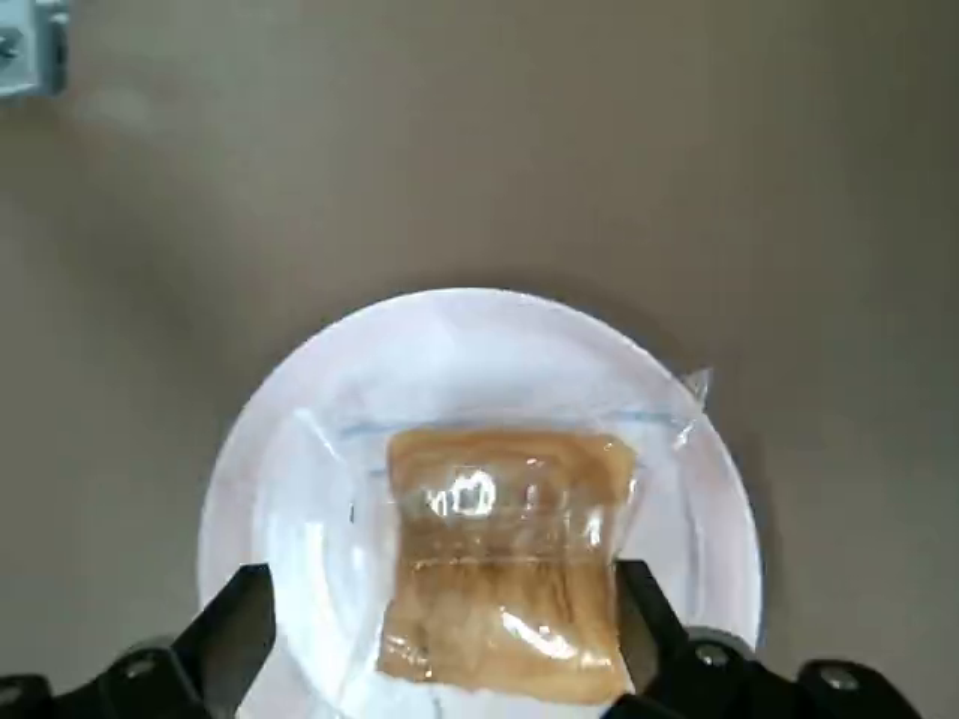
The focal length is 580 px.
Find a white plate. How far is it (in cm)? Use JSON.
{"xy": [285, 433], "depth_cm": 21.5}
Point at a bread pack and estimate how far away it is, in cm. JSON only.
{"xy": [502, 562], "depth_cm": 17.2}
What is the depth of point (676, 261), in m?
0.204
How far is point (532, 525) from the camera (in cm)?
17.3
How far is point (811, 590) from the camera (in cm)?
19.1
